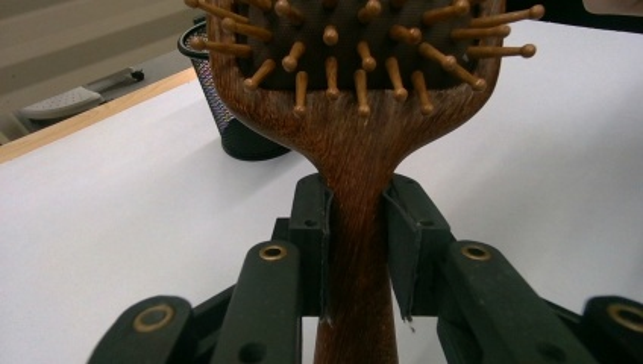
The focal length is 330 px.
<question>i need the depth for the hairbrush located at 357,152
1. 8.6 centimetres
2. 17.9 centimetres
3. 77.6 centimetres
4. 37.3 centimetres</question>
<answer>1.</answer>
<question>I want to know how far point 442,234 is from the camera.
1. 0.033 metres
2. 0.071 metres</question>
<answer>2.</answer>
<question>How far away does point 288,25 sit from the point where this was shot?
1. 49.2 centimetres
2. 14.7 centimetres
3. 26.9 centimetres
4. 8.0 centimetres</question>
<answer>4.</answer>
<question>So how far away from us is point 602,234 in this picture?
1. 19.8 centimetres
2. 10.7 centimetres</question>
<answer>1.</answer>
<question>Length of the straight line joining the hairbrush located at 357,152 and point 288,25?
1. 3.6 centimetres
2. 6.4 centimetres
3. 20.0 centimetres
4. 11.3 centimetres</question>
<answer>1.</answer>
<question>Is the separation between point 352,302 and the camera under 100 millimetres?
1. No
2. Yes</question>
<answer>2.</answer>
